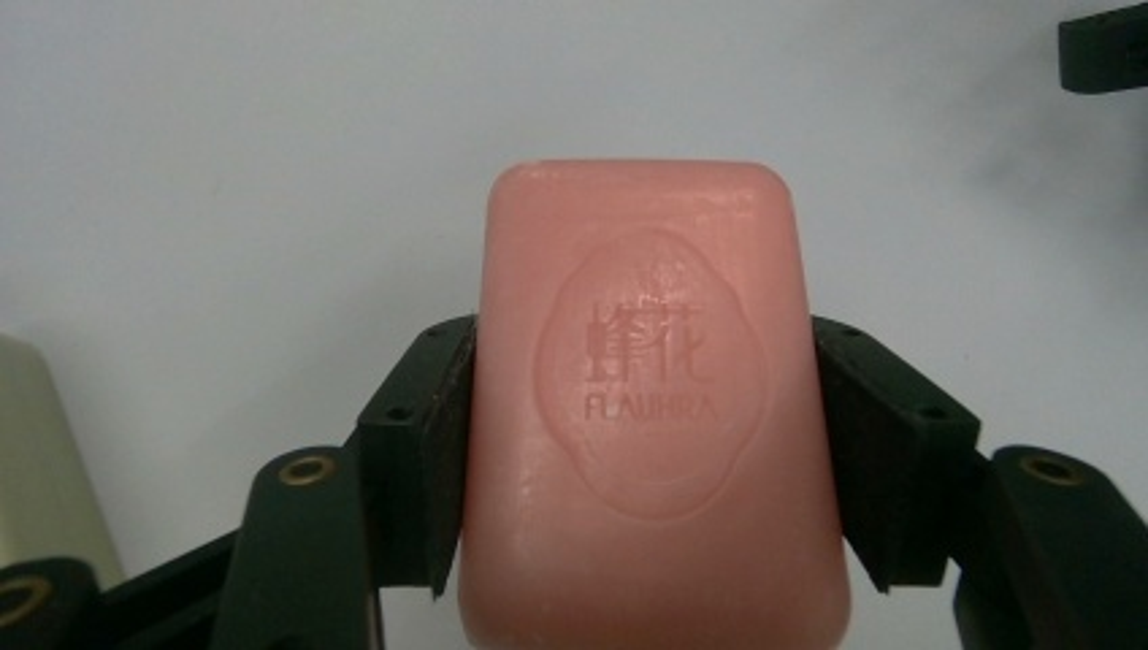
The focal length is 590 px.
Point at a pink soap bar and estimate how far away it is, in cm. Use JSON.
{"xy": [651, 529], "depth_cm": 6.9}
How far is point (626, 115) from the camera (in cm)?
22.1
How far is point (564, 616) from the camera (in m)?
0.067
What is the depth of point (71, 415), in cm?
16.5
